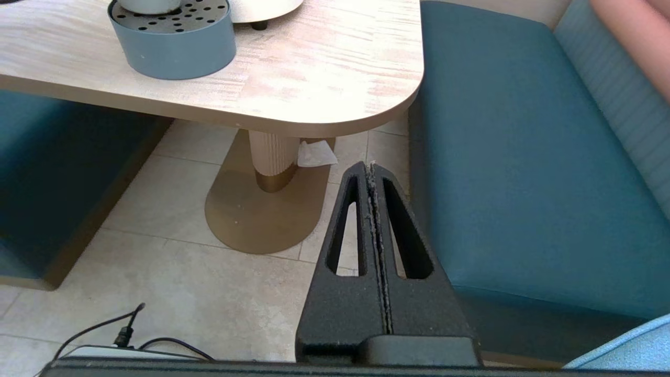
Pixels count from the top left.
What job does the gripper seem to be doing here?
Possibly picking up litter under the table
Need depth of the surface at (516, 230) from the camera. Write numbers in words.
sixty-one centimetres
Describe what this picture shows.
A black gripper points toward a booth with a pale wood-look table on a pedestal, teal-blue bench seats and a tiled floor.
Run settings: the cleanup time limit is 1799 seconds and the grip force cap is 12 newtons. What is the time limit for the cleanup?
The cleanup time limit is 1799 seconds.
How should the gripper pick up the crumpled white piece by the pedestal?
Pinch it gently by a raised edge and lift it slowly so it doesn't tear or catch on the pedestal.
